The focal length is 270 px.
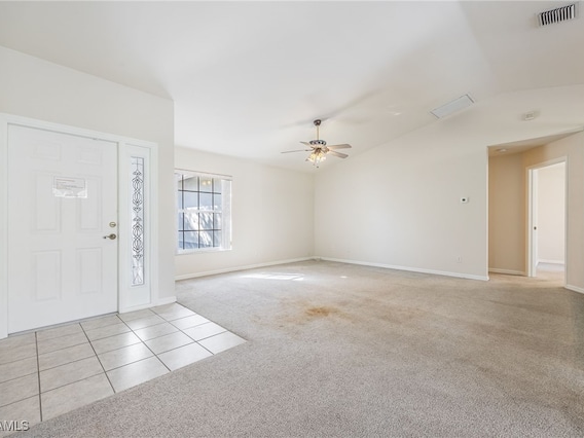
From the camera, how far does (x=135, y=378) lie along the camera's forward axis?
6.48ft

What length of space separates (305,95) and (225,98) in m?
1.17

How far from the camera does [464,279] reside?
5.39 m

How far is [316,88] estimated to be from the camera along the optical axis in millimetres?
3953

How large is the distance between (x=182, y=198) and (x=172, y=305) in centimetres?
255

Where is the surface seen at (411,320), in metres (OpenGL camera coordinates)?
(1.37, -1.16, -3.18)

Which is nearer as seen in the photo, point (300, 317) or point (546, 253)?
point (300, 317)

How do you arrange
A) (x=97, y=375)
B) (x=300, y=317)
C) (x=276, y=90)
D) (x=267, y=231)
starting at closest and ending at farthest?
(x=97, y=375) < (x=300, y=317) < (x=276, y=90) < (x=267, y=231)

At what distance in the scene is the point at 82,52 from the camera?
2735 mm

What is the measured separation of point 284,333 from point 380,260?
15.0 feet

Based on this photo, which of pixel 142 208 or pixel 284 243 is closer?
pixel 142 208

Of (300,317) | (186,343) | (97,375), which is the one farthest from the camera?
(300,317)

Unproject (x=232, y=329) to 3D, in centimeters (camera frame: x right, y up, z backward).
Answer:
(-63, -117, -289)

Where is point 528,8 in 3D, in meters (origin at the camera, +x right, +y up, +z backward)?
(2.48, 2.20, -2.93)

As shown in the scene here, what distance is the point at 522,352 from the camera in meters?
2.43

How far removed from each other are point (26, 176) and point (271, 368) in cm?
304

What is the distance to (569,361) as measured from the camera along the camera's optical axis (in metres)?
2.29

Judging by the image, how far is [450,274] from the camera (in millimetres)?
5688

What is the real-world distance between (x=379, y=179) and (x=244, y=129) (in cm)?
361

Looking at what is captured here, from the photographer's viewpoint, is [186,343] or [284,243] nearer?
[186,343]

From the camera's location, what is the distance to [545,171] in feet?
23.4

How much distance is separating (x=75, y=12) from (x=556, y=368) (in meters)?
4.90

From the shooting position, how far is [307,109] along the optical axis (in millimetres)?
4486
